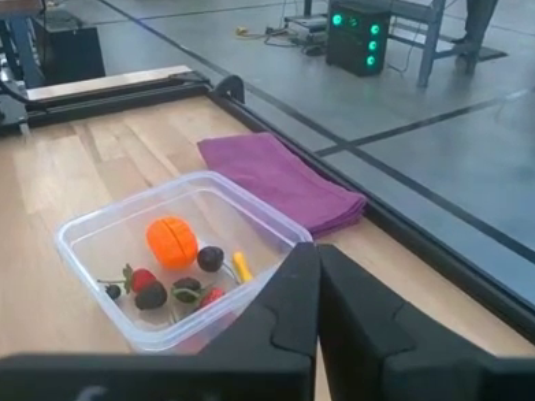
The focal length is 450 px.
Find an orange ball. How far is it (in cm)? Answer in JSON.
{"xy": [171, 240], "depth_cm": 41.1}
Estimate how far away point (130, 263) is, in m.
0.420
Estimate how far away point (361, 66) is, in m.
3.463
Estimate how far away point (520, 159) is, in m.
2.468
